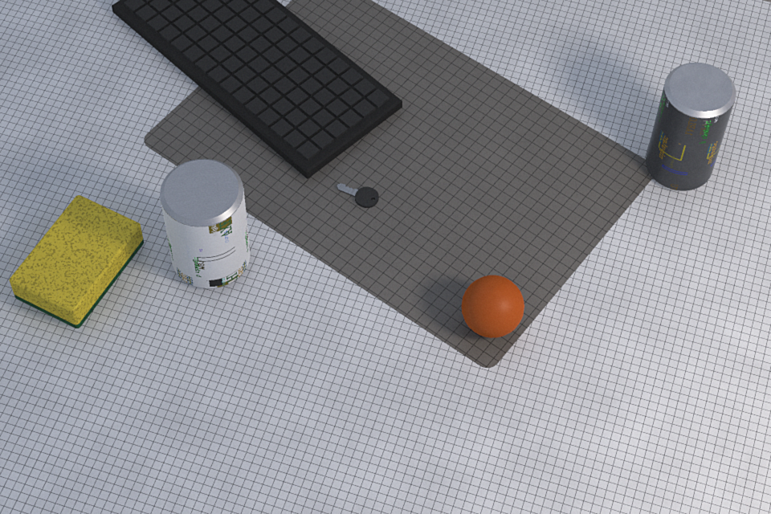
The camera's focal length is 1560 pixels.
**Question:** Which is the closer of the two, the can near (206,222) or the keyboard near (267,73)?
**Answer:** can

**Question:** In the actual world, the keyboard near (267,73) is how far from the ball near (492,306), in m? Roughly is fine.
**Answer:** 0.4

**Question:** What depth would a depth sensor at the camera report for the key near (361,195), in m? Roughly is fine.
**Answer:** 1.5

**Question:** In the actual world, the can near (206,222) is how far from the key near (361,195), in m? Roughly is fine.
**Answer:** 0.2

